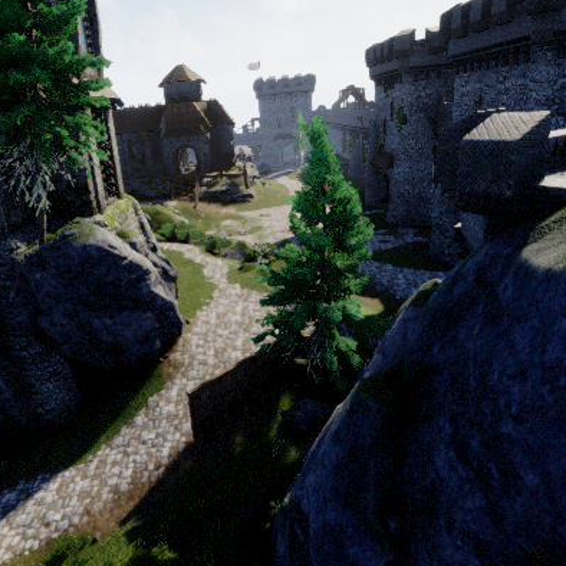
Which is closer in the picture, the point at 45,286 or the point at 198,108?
the point at 45,286

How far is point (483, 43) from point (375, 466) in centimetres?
2687

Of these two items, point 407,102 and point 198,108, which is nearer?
point 407,102

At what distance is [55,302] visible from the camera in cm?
1697

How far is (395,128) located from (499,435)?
42.3m

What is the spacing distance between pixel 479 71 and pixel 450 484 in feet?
92.6

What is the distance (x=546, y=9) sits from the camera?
2274cm

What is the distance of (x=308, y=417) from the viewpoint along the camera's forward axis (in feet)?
62.5

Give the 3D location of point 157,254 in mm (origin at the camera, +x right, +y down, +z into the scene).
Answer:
(-6687, -1508, 23472)

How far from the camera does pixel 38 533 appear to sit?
14556 millimetres

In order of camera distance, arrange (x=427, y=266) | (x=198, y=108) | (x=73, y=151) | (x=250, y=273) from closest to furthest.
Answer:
(x=73, y=151)
(x=250, y=273)
(x=427, y=266)
(x=198, y=108)

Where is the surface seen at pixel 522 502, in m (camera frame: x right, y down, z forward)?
(3.75, 3.47, 8.16)

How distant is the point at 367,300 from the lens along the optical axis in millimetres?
29538

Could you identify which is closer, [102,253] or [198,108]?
[102,253]

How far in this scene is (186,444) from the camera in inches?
672

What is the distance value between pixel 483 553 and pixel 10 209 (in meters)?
20.2

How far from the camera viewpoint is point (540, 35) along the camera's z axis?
23.4 metres

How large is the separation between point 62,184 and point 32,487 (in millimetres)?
13078

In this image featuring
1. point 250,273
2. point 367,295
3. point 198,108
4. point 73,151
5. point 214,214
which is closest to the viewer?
point 73,151

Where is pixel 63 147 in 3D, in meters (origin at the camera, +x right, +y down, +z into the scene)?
(-7.65, -4.74, 14.89)

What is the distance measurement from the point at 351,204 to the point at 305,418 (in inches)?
338

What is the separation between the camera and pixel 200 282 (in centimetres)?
2709

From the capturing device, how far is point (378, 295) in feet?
100
